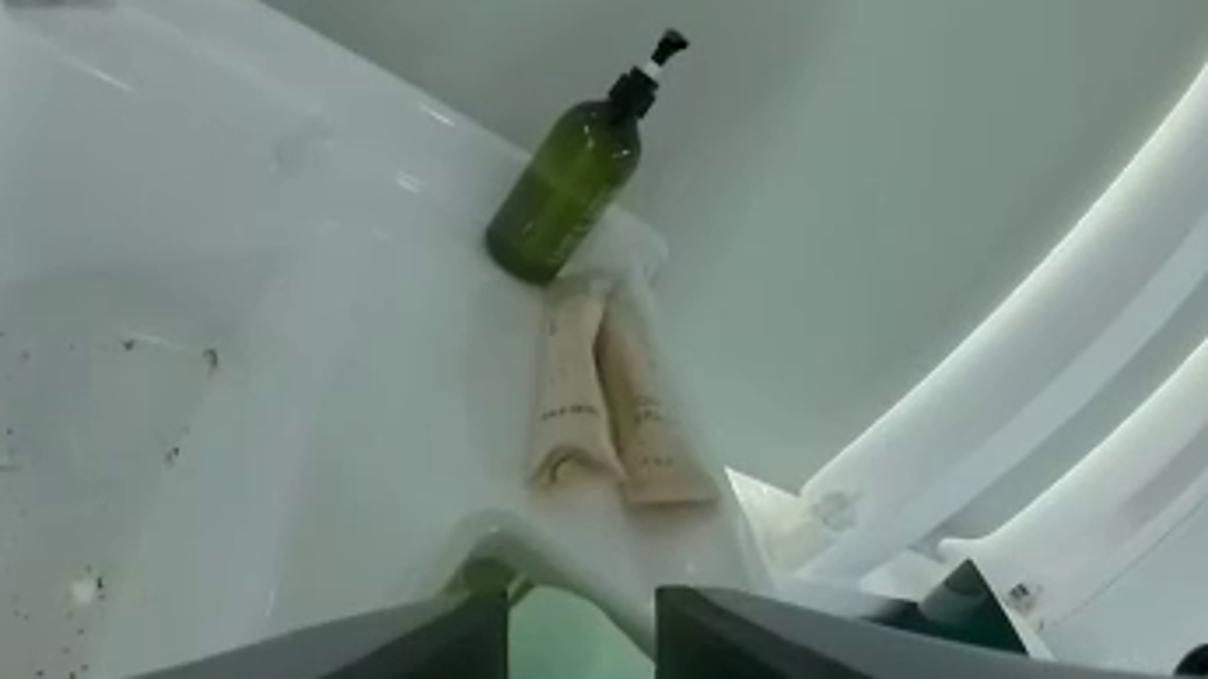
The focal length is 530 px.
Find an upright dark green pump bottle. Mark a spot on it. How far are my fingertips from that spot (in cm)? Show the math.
Where the fingertips would meet: at (626, 580), depth: about 11.0 cm
Upright dark green pump bottle: at (572, 183), depth: about 31.6 cm
Ahead = object depth - fingertip depth = 31.6 - 11.0 = 20.6 cm
Right of the fingertips: about -1.8 cm
Down from the fingertips: about -14.8 cm
Distance = sqrt(ahead^2 + right^2 + down^2) = sqrt(20.6^2 + (-1.8)^2 + (-14.8)^2) = 25.4 cm
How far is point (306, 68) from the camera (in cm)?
30.3
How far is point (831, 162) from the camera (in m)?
0.632
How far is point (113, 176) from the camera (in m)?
0.198
